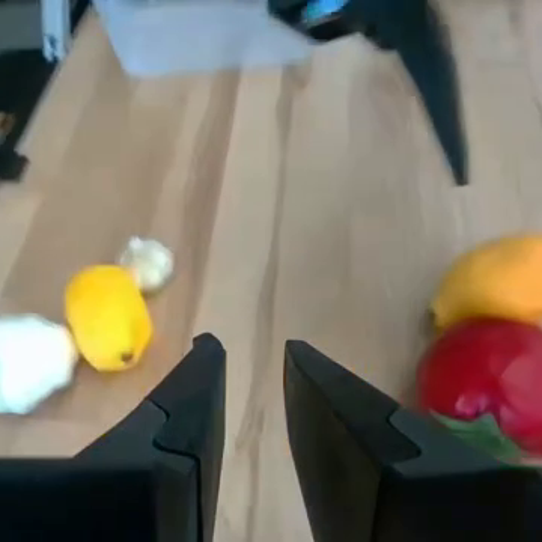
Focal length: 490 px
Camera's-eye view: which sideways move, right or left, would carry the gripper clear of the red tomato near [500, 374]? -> left
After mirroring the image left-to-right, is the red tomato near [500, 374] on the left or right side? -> left
